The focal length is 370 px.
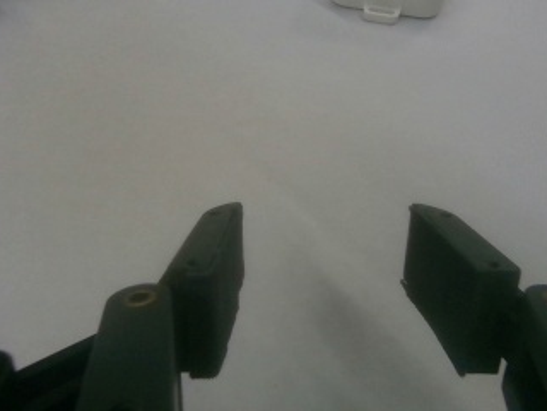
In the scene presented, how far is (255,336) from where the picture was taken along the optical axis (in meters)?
0.140

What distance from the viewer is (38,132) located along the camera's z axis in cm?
19.2

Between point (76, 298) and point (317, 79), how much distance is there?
156 millimetres

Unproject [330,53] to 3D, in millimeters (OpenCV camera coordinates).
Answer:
(33, -87, 213)

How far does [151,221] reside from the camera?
165mm

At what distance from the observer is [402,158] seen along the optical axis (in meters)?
0.176

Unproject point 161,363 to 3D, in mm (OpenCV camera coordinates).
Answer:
(-16, 23, 54)

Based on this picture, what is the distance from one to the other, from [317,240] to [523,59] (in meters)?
0.168

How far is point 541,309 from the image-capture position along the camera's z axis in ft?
0.203

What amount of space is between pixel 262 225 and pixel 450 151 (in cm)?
9.9

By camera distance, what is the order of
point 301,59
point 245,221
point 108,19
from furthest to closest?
point 108,19, point 301,59, point 245,221

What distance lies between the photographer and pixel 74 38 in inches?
8.96

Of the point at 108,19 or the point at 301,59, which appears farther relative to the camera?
the point at 108,19

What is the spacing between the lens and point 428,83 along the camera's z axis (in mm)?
199

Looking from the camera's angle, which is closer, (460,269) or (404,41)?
(460,269)

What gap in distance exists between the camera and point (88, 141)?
188 mm

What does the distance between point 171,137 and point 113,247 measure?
6.0 cm

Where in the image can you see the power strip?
[392, 7]
